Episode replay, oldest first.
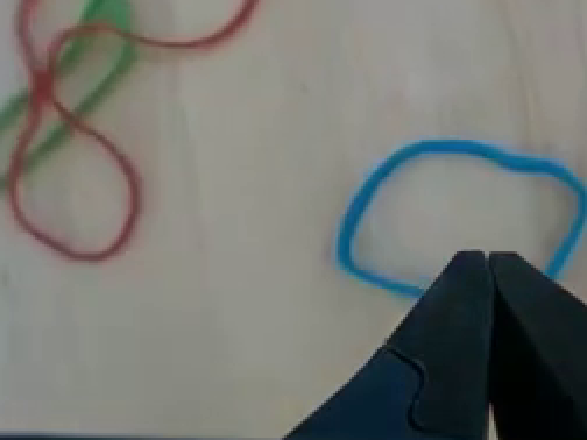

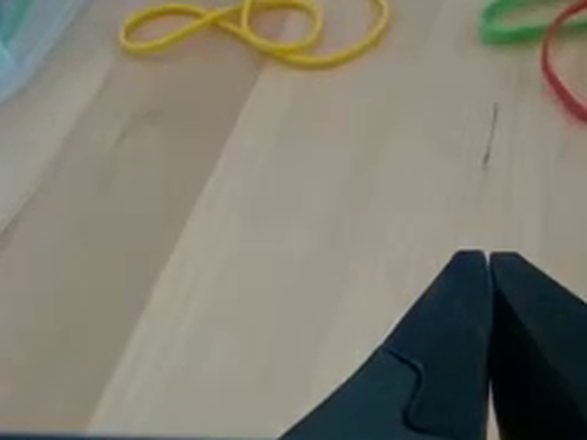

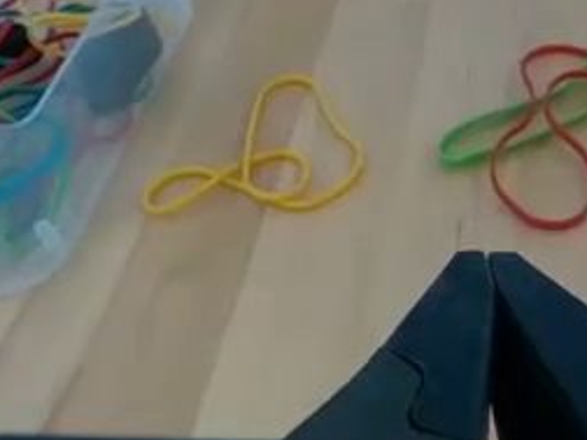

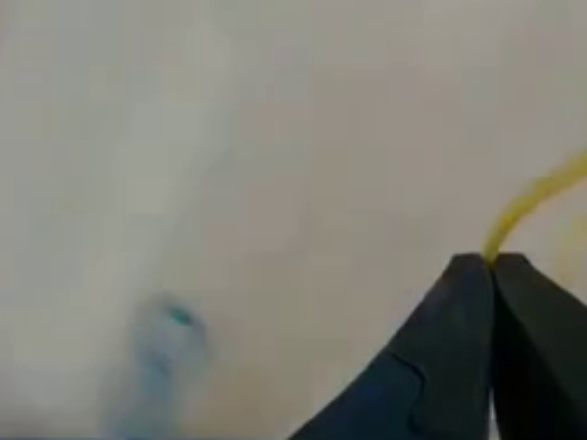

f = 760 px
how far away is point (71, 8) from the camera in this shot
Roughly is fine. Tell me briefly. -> Estimated at 11 inches.
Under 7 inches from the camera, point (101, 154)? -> no
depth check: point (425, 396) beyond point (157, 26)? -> no
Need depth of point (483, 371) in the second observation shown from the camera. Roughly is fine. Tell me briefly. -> It's 3 inches away.
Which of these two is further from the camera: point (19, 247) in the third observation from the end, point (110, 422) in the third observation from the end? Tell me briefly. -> Probably point (19, 247) in the third observation from the end.
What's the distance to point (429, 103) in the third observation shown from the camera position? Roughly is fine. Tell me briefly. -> Somewhere near 12 inches.
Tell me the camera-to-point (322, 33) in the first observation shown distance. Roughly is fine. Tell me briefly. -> Maybe 9 inches.
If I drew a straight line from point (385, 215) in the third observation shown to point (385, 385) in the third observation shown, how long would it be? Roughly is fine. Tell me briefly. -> Best guess: 8 inches.
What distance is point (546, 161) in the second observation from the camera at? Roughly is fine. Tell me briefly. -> Its depth is about 8 inches.
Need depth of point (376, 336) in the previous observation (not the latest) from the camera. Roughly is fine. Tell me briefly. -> 10 inches or so.
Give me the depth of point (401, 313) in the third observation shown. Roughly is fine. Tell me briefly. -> It's 10 inches away.
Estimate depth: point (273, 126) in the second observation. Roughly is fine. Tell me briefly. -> Approximately 9 inches.
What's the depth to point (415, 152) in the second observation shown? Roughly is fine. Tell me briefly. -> About 8 inches.
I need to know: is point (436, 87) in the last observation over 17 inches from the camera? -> no
